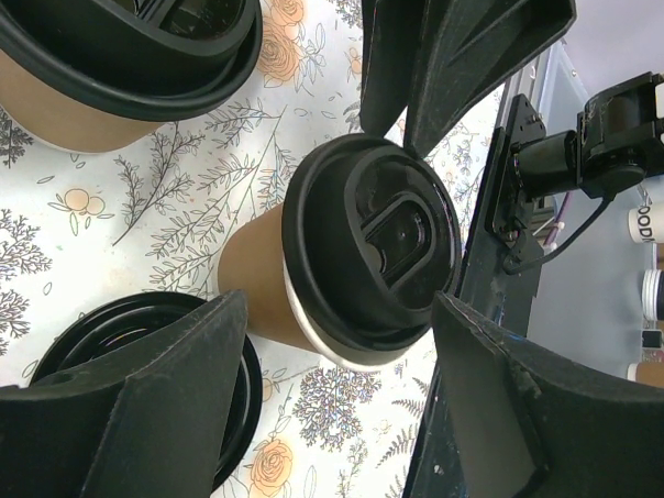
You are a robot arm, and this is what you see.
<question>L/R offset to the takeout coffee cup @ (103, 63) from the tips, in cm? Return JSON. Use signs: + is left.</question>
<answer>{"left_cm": 6.4}</answer>
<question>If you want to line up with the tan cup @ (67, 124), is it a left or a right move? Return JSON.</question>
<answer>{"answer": "left"}</answer>
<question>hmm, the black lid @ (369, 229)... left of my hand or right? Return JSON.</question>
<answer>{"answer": "right"}</answer>
